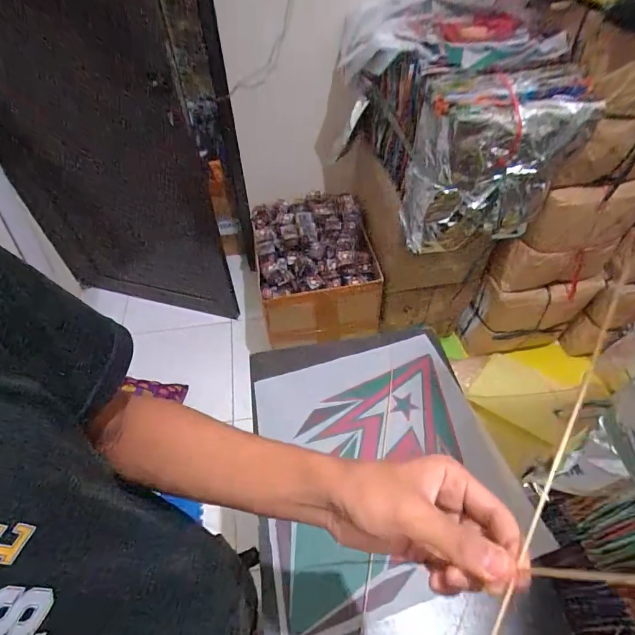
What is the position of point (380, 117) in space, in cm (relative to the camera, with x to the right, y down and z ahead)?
(19.6, -62.7, 123.0)

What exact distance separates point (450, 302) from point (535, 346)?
0.49m

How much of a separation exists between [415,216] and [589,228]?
571 mm

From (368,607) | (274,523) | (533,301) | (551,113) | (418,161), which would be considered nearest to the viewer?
(368,607)

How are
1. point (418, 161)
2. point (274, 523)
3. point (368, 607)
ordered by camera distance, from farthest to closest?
point (418, 161)
point (274, 523)
point (368, 607)

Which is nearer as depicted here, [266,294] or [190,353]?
[266,294]

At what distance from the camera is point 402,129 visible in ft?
3.60

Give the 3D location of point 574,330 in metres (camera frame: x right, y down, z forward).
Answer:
(1.074, 0.053, 1.638)

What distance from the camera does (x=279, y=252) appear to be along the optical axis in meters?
1.55

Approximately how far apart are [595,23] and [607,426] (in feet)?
2.90

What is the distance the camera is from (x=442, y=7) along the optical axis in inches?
47.92

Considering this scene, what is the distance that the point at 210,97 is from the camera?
1.50 meters

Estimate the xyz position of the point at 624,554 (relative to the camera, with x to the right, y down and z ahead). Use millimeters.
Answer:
(427, 330, 547)

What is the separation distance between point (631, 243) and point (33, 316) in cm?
170.4

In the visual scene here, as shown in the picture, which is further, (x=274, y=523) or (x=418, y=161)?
(x=418, y=161)

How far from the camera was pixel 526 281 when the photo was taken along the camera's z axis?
138.1 centimetres

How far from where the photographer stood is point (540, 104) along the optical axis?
35.34 inches

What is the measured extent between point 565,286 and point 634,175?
394 millimetres

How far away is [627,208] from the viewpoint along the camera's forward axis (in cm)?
119.7

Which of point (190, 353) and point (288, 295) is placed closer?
point (288, 295)

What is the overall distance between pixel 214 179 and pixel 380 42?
3.148ft

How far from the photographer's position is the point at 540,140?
0.88 m

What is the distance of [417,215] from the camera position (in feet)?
3.54
